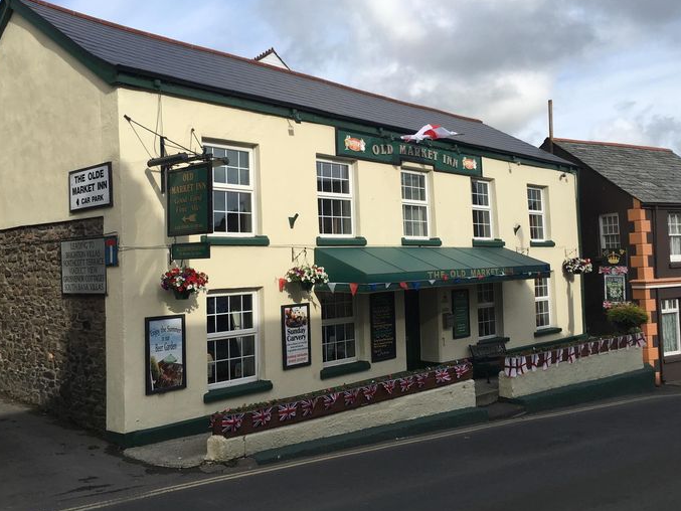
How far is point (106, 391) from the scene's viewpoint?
1028cm

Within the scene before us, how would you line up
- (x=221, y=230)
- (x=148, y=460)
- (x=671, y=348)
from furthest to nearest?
(x=671, y=348) > (x=221, y=230) > (x=148, y=460)

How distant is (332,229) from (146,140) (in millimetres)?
4550

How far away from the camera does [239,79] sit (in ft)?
42.7

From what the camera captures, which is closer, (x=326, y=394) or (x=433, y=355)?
(x=326, y=394)

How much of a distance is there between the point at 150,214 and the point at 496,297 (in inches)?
415

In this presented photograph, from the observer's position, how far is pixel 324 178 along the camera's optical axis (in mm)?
13506

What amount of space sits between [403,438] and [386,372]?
314cm

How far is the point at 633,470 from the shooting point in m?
8.77

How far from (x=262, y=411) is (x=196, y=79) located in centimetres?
577

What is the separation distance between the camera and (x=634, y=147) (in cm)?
2577

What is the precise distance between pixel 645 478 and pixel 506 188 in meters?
10.9

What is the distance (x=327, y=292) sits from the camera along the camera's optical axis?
42.2 feet

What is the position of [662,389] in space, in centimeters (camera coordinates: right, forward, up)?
(970, 1983, -404)

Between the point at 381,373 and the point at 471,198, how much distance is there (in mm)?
5469

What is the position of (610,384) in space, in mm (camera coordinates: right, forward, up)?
(7090, 17284, -3398)

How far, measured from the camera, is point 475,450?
10117mm

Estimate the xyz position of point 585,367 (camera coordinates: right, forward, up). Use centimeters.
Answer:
(623, 1667, -285)

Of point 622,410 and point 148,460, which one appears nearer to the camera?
point 148,460

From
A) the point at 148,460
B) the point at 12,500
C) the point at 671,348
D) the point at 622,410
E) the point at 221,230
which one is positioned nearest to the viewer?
the point at 12,500

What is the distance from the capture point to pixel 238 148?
11.8 metres

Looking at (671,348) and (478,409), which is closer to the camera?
(478,409)

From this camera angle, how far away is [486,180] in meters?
17.7
